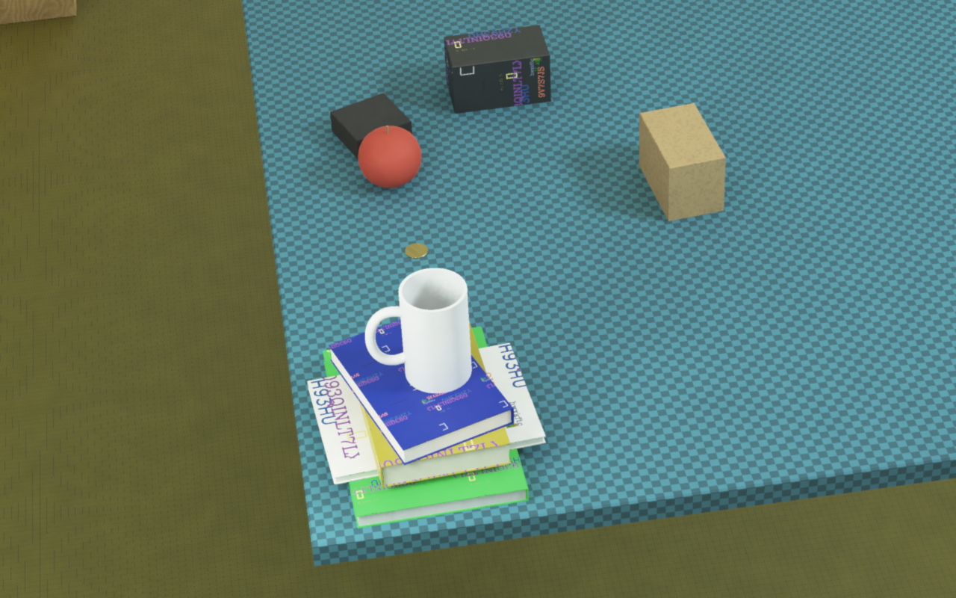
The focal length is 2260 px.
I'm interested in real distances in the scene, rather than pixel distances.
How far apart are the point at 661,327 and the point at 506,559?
3.217ft

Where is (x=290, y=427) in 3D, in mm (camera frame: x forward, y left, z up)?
(3528, 291, -199)

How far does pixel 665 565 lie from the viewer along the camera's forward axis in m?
3.27

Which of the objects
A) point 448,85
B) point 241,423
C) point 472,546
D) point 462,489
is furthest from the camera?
point 241,423

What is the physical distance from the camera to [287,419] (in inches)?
139.41

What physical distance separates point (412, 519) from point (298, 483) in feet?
4.14

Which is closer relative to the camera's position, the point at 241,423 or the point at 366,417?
the point at 366,417

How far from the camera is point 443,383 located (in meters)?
2.21

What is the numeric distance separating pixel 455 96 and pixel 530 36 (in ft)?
0.38

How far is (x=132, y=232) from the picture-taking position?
154.37 inches

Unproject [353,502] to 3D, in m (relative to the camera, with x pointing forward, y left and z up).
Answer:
(2.209, 0.121, -0.199)

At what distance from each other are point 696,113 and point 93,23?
2.15 metres

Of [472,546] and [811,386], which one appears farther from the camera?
[472,546]

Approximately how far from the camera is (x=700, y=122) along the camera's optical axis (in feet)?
8.34

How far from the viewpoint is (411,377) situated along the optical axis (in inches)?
87.34

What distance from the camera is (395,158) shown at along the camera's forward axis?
2.55 metres

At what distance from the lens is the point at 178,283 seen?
12.494 feet

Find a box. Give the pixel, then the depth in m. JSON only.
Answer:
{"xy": [682, 161], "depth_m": 2.486}
